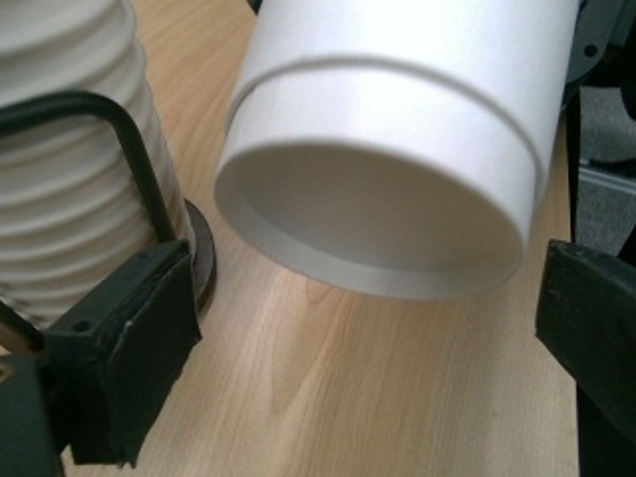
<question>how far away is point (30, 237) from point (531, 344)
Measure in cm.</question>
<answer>approx. 21.6 centimetres</answer>
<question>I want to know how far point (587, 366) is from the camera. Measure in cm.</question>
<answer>approx. 8.1 centimetres</answer>
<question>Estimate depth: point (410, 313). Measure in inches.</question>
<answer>approx. 8.6 inches</answer>
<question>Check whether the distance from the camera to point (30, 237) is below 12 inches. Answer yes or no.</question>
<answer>yes</answer>
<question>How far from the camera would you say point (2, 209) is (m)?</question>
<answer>approx. 0.121 metres</answer>
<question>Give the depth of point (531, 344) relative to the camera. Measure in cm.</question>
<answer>approx. 21.1 centimetres</answer>
